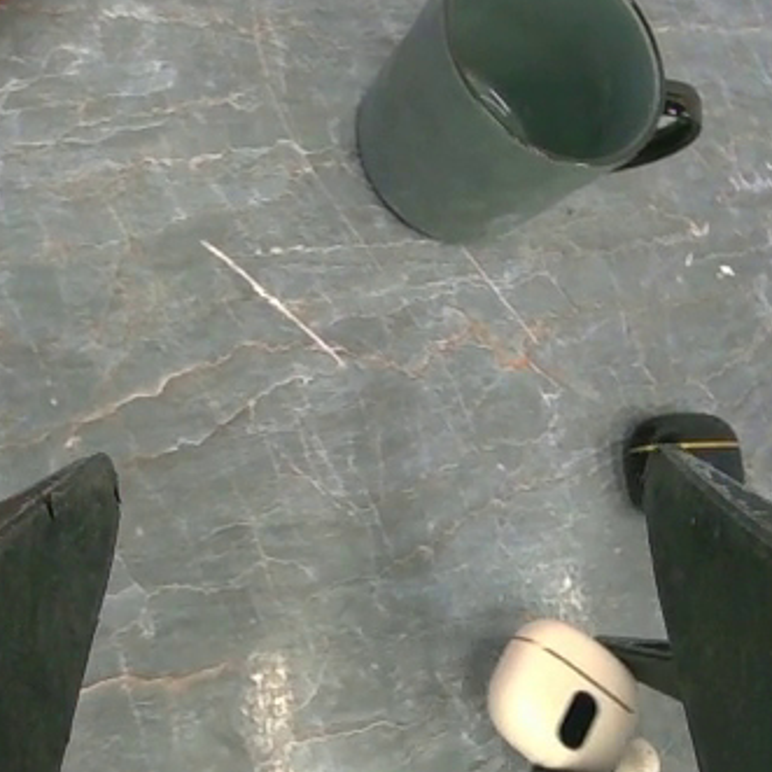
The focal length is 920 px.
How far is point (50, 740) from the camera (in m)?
0.120
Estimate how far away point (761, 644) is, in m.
0.104
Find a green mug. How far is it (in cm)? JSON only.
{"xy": [525, 89], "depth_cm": 38.1}
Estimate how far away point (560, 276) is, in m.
0.400
